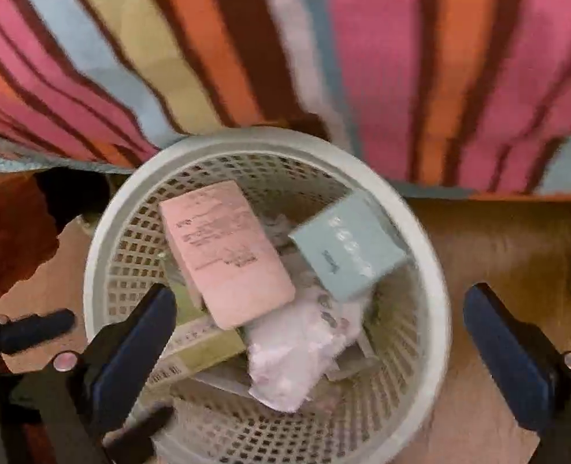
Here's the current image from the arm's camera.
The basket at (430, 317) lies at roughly 191 millimetres from the camera.
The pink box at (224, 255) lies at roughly 242 millimetres from the camera.
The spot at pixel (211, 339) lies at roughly 249 millimetres from the camera.
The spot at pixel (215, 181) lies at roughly 283 millimetres from the camera.
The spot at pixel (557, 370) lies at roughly 63 millimetres from the camera.
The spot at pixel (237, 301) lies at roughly 234 millimetres from the camera.
